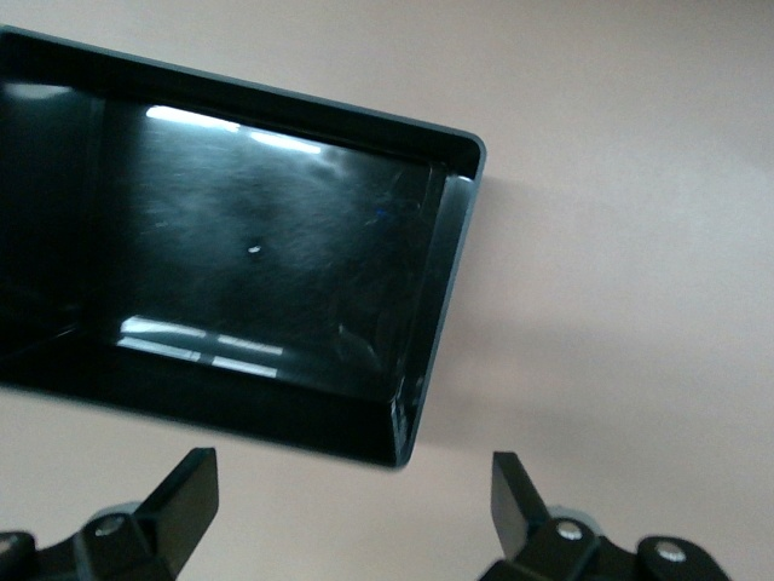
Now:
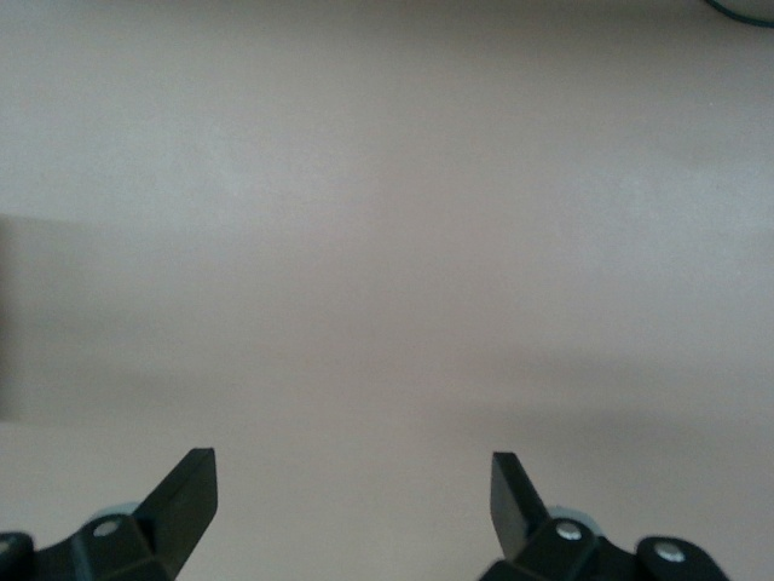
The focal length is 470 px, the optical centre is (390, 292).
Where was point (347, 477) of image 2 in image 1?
[261, 502]
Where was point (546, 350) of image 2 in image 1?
[531, 377]
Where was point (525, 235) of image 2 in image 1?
[528, 226]
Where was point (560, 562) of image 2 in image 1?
on the gripper
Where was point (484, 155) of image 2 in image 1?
[490, 110]
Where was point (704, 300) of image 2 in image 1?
[738, 340]
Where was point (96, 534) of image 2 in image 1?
on the gripper
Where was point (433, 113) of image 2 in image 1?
[430, 41]
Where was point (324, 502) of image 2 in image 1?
[229, 529]
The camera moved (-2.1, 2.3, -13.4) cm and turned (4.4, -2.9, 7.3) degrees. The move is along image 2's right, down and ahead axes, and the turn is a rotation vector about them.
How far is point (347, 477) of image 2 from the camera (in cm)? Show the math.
Same point in image 1: (261, 502)
Lens distortion: small
Without the rotation = (261, 502) rotated by (-4.4, 2.9, -7.3) degrees = (312, 558)
Disparity in y = 558 − 477 = 81 px
Pixels from centre = 558 − 292 = 266 px
Depth = (focal length × move down − pixels from centre × move ahead) ÷ disparity = (470 × 2.3 − 266 × (-13.4)) ÷ 81 = (1081 − (-3564.4)) ÷ 81 = 4645.4 ÷ 81 = 57.4 cm
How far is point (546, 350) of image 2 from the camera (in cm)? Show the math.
Same point in image 1: (531, 377)
Lens distortion: small
Without the rotation = (531, 377) rotated by (-4.4, 2.9, -7.3) degrees = (572, 396)
Disparity in y = 396 − 350 = 46 px
Pixels from centre = 396 − 292 = 104 px
Depth = (focal length × move down − pixels from centre × move ahead) ÷ disparity = (470 × 2.3 − 104 × (-13.4)) ÷ 46 = (1081 − (-1393.6)) ÷ 46 = 2474.6 ÷ 46 = 53.8 cm
